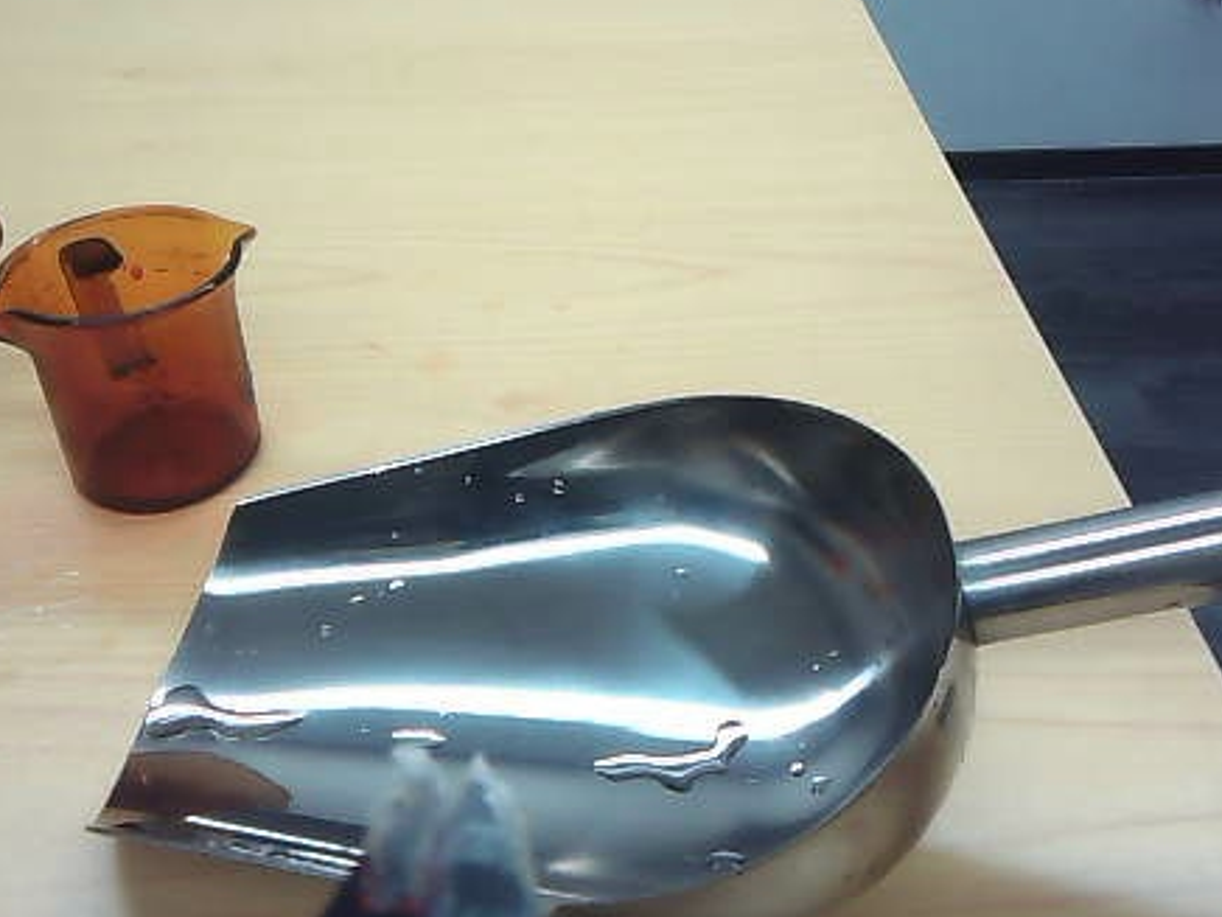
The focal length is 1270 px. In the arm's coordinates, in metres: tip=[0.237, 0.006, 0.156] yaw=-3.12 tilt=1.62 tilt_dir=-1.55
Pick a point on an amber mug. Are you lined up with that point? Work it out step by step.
Amber mug: pixel (105, 329)
Where the gripper would land, going straight down: below the picture
Offset right in the picture ≈ -0.106 m
Offset up in the picture ≈ 0.188 m
Picture right, in the arm's axes = (cos(yaw), sin(yaw)) = (cos(-3.12), sin(-3.12)) = (-1.000, -0.022)
Picture up, in the arm's axes = (-sin(yaw), cos(yaw)) = (0.022, -1.000)
Move = offset right × picture right + offset up × picture up = -0.106 × (-1.000, -0.022) + 0.188 × (0.022, -1.000) = (0.110, -0.186) m
Target = tip + move = (0.237, 0.006) + (0.110, -0.186) = (0.347, -0.180) m
Distance to move = √(0.110² + (-0.186)²) = 0.216 m
Lined up (within 0.02 m)? 0.216 ≥ 0.02, so no
